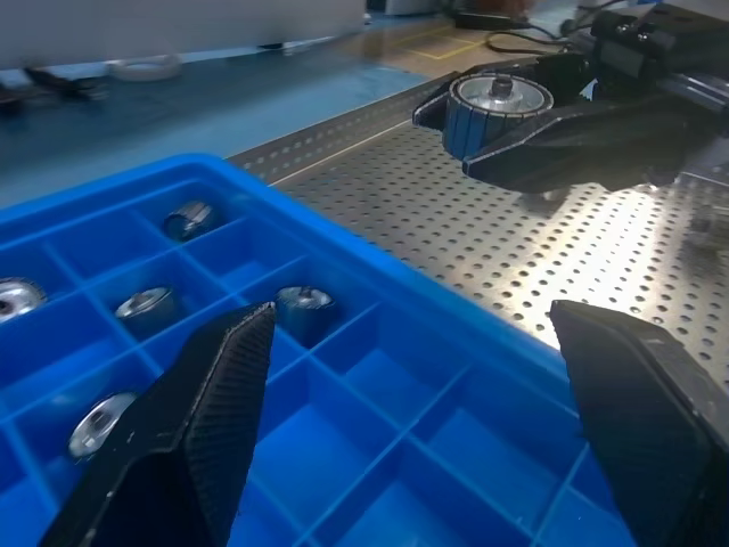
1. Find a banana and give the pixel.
I don't see any banana in this image.
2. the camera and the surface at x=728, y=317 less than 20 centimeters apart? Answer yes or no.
No
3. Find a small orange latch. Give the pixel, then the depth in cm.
I don't see a small orange latch.
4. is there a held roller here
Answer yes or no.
Yes
